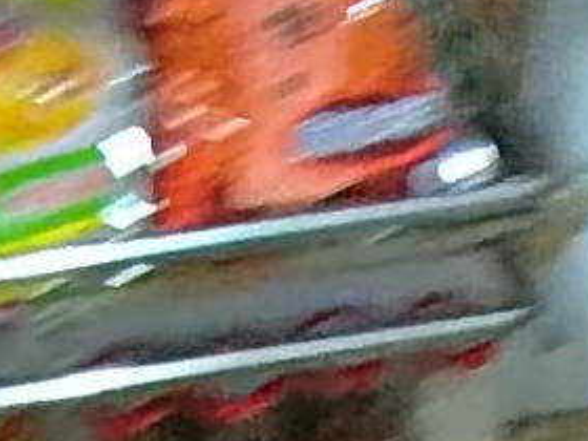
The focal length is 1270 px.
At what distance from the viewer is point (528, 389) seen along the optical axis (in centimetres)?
73.7

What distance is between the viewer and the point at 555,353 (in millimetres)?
731

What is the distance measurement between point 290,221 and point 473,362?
0.219m

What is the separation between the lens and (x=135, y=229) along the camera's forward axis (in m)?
0.564

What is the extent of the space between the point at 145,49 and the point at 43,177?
7.5 centimetres

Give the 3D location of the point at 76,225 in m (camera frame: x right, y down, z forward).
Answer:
(-0.097, 0.002, 0.570)

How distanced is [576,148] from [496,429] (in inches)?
6.77

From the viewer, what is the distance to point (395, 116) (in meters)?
0.548

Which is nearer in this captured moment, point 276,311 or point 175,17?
point 175,17

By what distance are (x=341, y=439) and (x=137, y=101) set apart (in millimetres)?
269

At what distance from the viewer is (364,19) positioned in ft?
1.824

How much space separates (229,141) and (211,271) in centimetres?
14.2

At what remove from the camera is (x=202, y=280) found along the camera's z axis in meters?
0.704

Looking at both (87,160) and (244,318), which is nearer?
(87,160)

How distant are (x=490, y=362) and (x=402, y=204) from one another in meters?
0.209

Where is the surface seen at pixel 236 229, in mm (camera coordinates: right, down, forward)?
(-25, 4, 556)

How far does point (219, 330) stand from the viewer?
721 millimetres

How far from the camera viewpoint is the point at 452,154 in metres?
0.576

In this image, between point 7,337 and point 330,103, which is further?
point 7,337

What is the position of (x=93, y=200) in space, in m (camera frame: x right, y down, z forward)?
(-0.090, -0.009, 0.572)

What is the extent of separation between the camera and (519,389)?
73.7 centimetres
